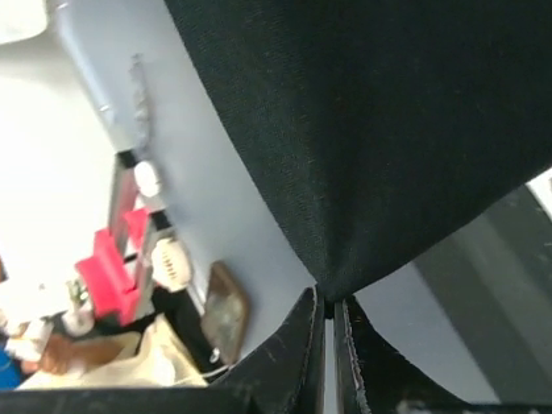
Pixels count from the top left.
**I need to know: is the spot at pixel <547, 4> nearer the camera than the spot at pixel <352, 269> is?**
Nope.

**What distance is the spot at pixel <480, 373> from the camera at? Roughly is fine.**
The distance from the camera to the spot at pixel <480, 373> comes out to 0.34 meters.

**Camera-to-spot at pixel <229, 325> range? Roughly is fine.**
Seen from the camera, the spot at pixel <229, 325> lies at a depth of 0.66 meters.

